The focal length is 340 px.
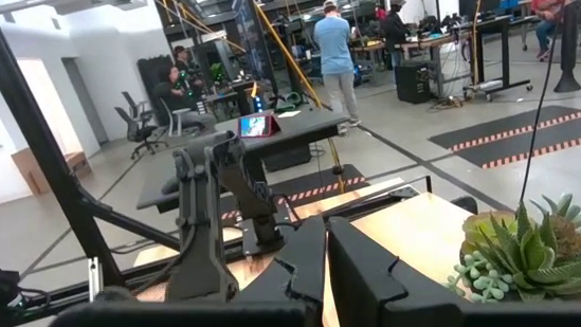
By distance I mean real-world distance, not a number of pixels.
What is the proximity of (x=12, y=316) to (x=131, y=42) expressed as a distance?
5586 millimetres

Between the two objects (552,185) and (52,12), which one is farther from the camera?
(52,12)

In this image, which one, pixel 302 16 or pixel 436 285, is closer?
pixel 436 285

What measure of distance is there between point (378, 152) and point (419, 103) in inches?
70.82

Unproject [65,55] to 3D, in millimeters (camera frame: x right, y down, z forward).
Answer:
(-3466, -1659, 5279)

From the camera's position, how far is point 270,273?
6.7cm

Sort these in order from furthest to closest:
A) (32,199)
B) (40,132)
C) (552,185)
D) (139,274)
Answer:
(32,199), (552,185), (139,274), (40,132)

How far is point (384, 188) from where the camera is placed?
2.931 ft

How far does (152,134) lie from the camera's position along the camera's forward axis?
18.213ft

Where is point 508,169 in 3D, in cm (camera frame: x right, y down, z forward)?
(165.6, 4.8, 255.1)

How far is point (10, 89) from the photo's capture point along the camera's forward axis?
2.027 ft

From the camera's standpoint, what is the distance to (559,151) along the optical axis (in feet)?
8.79

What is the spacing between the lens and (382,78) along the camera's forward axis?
248.81 inches

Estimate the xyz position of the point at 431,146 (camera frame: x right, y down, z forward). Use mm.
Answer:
(1367, -164, 3295)

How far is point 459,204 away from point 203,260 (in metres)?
0.58

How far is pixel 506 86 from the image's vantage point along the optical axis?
13.859 ft

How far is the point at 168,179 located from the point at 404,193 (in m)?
0.85

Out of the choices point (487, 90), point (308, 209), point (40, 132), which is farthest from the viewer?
point (487, 90)

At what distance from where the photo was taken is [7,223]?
13.139ft

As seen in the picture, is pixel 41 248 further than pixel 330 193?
Yes

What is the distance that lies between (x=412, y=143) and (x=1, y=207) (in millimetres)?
5438

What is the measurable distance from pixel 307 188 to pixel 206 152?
2.61 m

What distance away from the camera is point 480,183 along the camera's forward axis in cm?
246.9
